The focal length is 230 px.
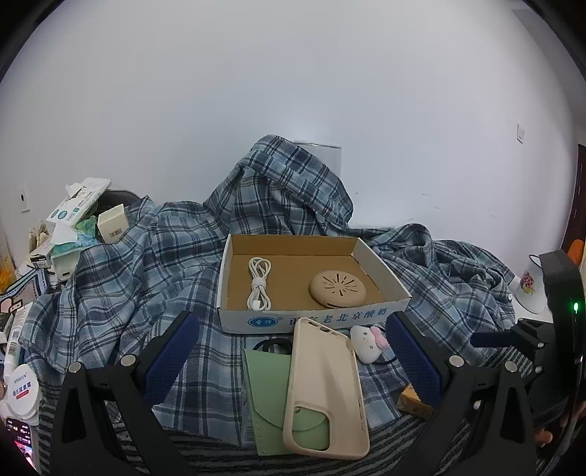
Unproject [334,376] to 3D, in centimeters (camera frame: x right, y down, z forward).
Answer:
(3.8, 11.9, 18.1)

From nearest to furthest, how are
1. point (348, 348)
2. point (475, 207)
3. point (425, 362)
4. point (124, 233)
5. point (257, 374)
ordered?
point (425, 362) → point (257, 374) → point (348, 348) → point (124, 233) → point (475, 207)

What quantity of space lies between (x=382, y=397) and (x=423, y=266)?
0.300 m

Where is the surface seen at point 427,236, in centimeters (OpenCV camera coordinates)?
(26.1, -2.0, 38.0)

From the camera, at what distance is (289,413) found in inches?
4.88

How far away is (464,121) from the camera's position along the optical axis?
506 millimetres

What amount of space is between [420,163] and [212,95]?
590 millimetres

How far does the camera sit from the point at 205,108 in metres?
0.410

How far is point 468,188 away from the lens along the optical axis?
0.632 meters

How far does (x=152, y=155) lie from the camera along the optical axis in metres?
0.429

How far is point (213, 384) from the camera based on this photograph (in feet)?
0.565

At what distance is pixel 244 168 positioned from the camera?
0.343 m

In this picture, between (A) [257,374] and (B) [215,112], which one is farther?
(B) [215,112]

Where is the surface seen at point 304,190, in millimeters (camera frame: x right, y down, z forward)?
(20, -97, 379)

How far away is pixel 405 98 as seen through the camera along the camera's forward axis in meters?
0.462

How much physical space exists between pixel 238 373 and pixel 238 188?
27.5 centimetres

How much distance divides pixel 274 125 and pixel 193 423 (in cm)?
54.1

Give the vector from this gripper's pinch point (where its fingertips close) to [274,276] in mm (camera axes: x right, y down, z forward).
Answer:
(-29, 11, 214)

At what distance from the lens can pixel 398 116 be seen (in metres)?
0.486

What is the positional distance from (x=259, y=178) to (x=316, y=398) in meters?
0.322

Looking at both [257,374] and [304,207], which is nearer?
[257,374]

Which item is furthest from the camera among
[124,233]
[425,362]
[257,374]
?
[124,233]

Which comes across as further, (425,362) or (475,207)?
(475,207)

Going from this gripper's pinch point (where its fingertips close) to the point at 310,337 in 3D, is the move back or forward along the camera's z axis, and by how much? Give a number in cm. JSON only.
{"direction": "forward", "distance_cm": 8.6}

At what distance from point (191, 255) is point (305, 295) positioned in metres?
0.204

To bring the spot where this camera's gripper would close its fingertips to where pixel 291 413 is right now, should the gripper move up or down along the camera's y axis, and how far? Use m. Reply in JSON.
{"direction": "down", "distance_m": 0.080}

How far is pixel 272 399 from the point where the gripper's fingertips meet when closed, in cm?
7.9
